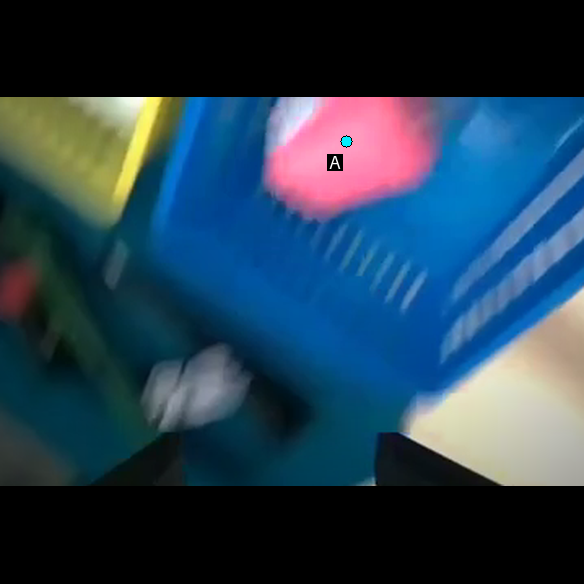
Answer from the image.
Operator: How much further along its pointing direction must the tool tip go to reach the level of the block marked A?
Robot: around 7.8 centimetres
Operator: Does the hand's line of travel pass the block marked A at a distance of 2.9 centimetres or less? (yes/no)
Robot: no
